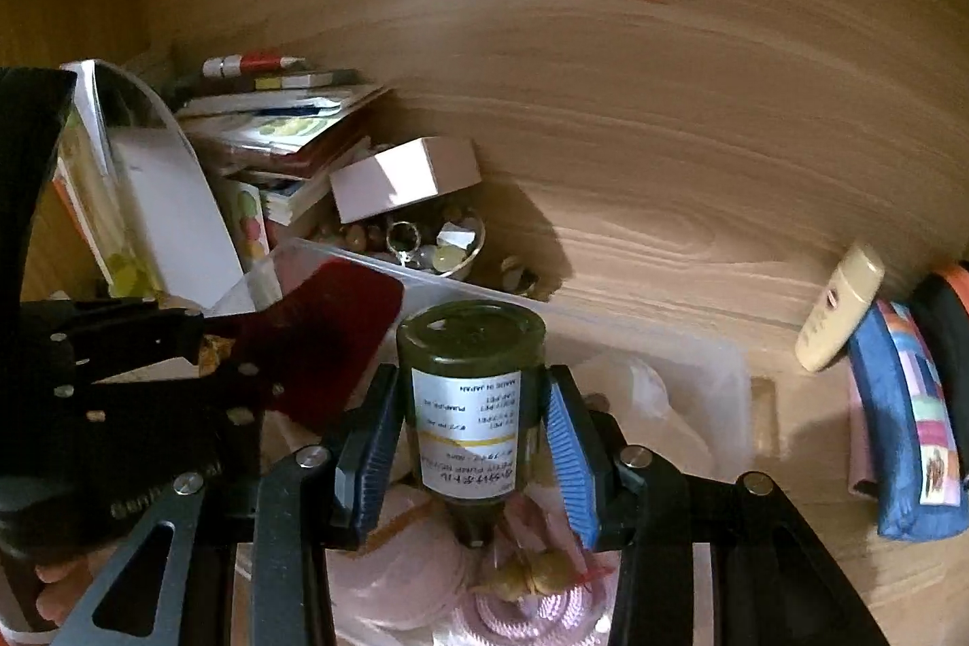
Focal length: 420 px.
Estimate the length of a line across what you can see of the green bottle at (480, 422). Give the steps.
True size ≈ 3.5 cm
Edge pixels: (407, 422), (538, 422)
Size in the image = 538 − 407 = 131 px
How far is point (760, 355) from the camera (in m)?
0.252
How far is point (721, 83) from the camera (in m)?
0.198
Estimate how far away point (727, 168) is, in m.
0.227
